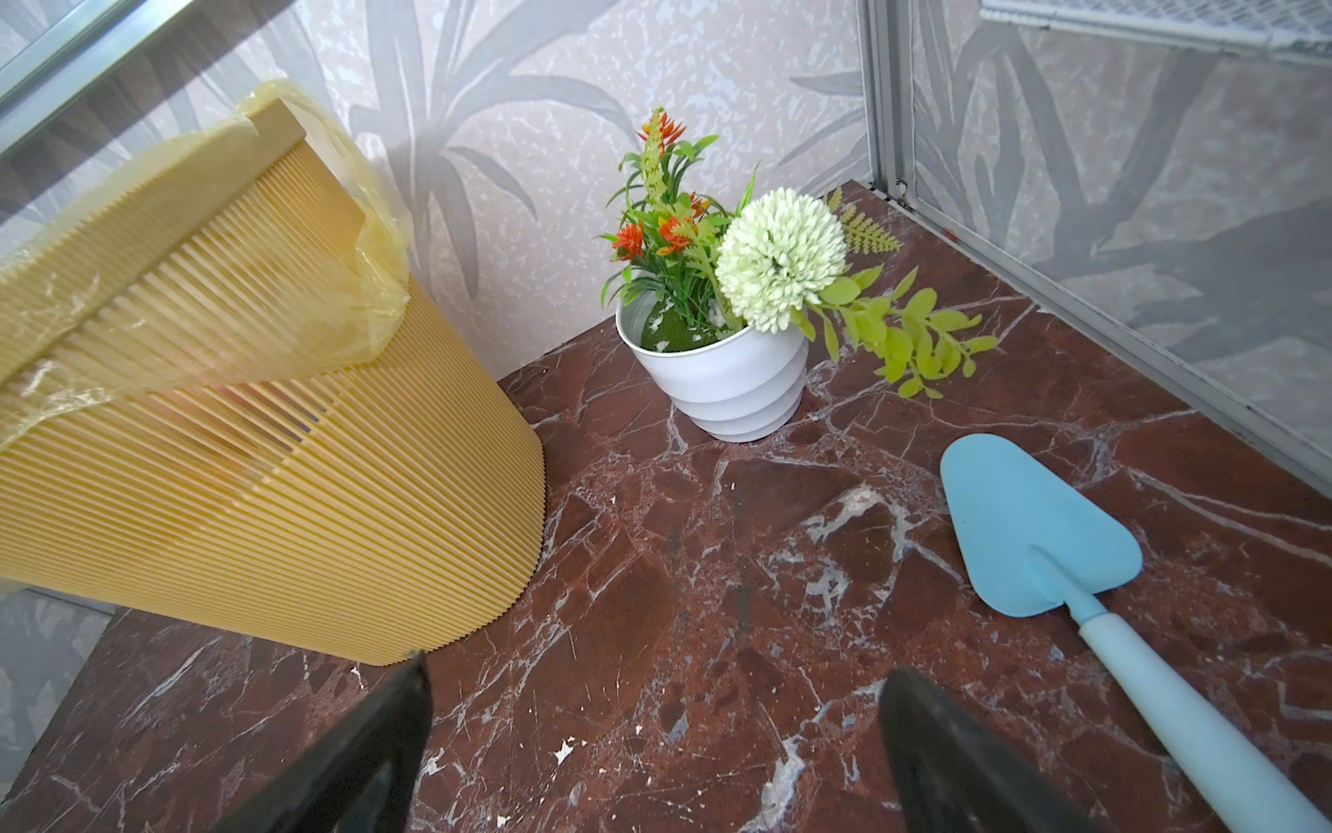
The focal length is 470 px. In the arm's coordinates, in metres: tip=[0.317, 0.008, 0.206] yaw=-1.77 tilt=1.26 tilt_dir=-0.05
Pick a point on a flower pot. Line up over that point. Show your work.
Flower pot: pixel (732, 383)
Spot straight below the gripper: (818, 805)
Error right in the image ≈ 0.010 m (measured parallel to the ground, though from here the point appears left of the landing spot)
Error up in the image ≈ 0.192 m
Image right, in the arm's axes = (cos(yaw), sin(yaw)) = (cos(-1.77), sin(-1.77)) = (-0.198, -0.980)
Image up, in the arm's axes = (-sin(yaw), cos(yaw)) = (0.980, -0.198)
Move = error right × image right + error up × image up = 0.010 × (-0.198, -0.980) + 0.192 × (0.980, -0.198) = (0.186, -0.048) m
Goal = tip + move = (0.317, 0.008) + (0.186, -0.048) = (0.503, -0.040) m
Distance to move = √(0.186² + (-0.048)²) = 0.192 m
Lined up to begin with (within 0.02 m)? 0.192 ≥ 0.02, so no
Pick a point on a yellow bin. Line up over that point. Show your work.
Yellow bin: pixel (321, 510)
Spot straight below the gripper: (818, 805)
Error right in the image ≈ -0.198 m
Error up in the image ≈ 0.111 m
Image right, in the arm's axes = (cos(yaw), sin(yaw)) = (cos(-1.77), sin(-1.77)) = (-0.198, -0.980)
Image up, in the arm's axes = (-sin(yaw), cos(yaw)) = (0.980, -0.198)
Move = error right × image right + error up × image up = -0.198 × (-0.198, -0.980) + 0.111 × (0.980, -0.198) = (0.148, 0.172) m
Goal = tip + move = (0.317, 0.008) + (0.148, 0.172) = (0.465, 0.180) m
Distance to move = √(0.148² + 0.172²) = 0.227 m
Lined up to begin with (within 0.02 m)? 0.227 ≥ 0.02, so no
